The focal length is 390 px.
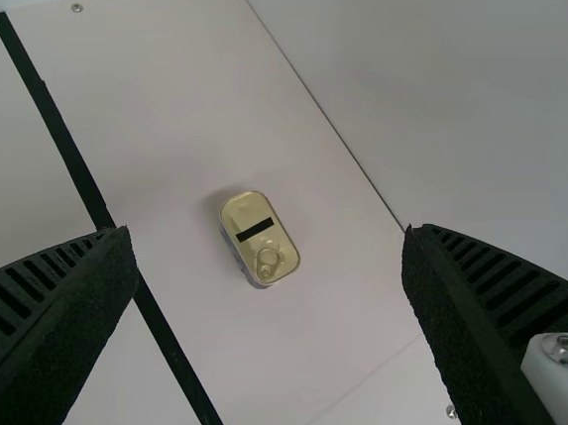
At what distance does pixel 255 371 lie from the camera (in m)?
0.407

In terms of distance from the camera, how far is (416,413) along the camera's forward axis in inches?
16.73

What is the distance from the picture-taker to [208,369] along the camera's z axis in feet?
1.309

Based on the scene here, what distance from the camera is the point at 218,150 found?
488mm

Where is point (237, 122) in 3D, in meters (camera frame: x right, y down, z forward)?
(-0.060, -0.117, 0.508)

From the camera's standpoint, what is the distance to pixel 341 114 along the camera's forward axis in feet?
1.683

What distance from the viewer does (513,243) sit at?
1.206 ft

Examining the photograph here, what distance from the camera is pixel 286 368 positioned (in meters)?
0.415

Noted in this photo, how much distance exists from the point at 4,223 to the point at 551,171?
519 millimetres

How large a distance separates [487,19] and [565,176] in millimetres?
140

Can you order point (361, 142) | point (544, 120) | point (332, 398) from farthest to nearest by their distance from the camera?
1. point (361, 142)
2. point (332, 398)
3. point (544, 120)

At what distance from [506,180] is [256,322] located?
287 mm

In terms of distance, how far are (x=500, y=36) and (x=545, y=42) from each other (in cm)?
3.5

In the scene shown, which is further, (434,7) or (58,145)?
(58,145)

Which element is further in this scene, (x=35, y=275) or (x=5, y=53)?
(x=5, y=53)

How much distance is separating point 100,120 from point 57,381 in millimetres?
454

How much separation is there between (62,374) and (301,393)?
371 millimetres

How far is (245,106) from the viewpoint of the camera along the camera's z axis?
51.9 cm

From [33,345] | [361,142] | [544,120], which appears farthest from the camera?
[361,142]

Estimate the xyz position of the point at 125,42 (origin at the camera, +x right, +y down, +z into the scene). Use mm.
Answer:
(-209, -225, 516)

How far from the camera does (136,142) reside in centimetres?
46.9

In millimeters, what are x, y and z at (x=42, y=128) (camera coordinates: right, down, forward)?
(-277, -97, 452)

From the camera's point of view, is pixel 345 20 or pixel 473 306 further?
pixel 345 20
